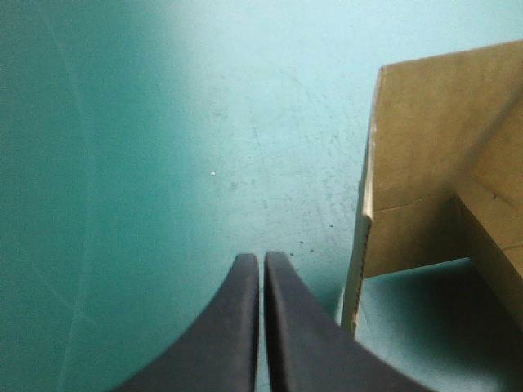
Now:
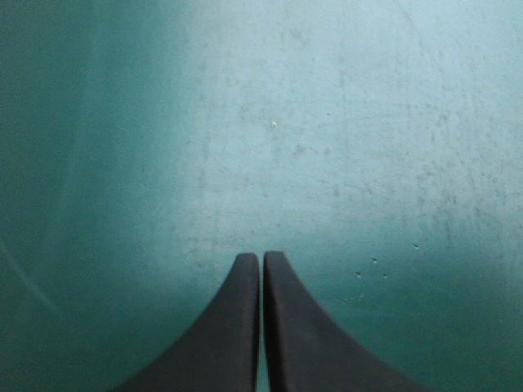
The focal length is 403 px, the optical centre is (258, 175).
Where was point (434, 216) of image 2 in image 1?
[341, 203]
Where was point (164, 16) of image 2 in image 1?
[128, 129]
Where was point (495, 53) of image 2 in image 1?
[366, 82]
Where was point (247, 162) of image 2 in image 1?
[198, 203]
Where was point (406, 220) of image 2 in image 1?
[320, 211]
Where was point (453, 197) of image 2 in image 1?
[353, 186]
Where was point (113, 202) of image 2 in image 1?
[115, 249]
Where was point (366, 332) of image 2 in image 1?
hidden
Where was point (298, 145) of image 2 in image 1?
[232, 183]
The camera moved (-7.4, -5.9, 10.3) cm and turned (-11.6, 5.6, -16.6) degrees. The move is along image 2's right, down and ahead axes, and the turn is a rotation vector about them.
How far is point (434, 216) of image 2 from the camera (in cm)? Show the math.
Same point in image 1: (341, 203)
Lens distortion: small
With the camera's turn undone = (341, 203) rotated by (11.6, -5.6, 16.6) degrees = (302, 139)
Shift in x = 302 - 434 = -132 px
Pixels from centre = 302 - 258 = 44 px
Depth = (focal length · move right - pixels from centre · move ahead) / shift = (403 · (-7.4) - 44 · 10.3) / (-132) = (-2982.2 - 453.2) / (-132) = -3435.4 / (-132) = 26.0 cm
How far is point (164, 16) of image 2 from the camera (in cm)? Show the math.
Same point in image 1: (128, 129)
Lens distortion: small
With the camera's turn undone = (128, 129) rotated by (11.6, -5.6, 16.6) degrees = (108, -5)
Shift in x = 108 - 164 = -56 px
Pixels from centre = 108 - 258 = -150 px
Depth = (focal length · move right - pixels from centre · move ahead) / shift = (403 · (-7.4) - (-150) · 10.3) / (-56) = (-2982.2 - (-1545)) / (-56) = -1437.2 / (-56) = 25.7 cm
